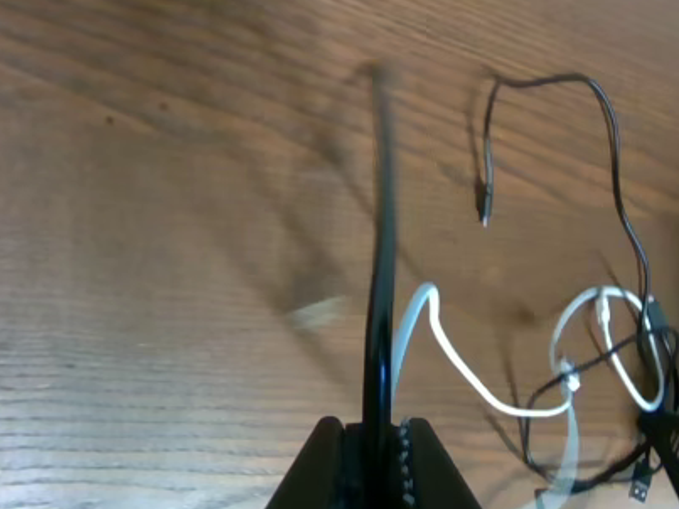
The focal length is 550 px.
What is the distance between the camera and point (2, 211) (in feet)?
0.843

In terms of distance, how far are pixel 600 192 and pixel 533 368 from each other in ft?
0.474

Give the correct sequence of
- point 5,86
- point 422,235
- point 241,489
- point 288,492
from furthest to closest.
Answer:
point 422,235 > point 241,489 > point 5,86 > point 288,492

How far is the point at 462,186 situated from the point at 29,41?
24.8cm

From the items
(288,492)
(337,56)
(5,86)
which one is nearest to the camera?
(288,492)

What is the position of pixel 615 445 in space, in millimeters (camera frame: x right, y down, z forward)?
(215, 149, 410)

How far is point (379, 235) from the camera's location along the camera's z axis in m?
0.327

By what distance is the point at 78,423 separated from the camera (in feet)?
0.879

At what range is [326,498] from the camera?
6.7 centimetres

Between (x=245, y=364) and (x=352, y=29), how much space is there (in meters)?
0.203

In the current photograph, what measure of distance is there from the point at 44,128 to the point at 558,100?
0.327 m

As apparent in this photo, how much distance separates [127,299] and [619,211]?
13.96 inches

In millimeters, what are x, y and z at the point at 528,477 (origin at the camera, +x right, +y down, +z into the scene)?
(133, 157, 374)

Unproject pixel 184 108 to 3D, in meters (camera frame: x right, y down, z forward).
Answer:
(-0.079, -0.075, 0.288)

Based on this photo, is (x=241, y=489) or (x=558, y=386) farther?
(x=558, y=386)

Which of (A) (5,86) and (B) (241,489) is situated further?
(B) (241,489)

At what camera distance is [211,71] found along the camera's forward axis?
0.961 ft

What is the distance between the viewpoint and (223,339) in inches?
11.59

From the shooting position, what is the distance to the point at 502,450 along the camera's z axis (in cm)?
36.6

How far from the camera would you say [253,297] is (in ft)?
0.988

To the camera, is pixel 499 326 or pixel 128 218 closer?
pixel 128 218

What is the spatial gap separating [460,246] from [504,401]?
112 millimetres

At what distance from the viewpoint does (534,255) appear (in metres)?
0.378
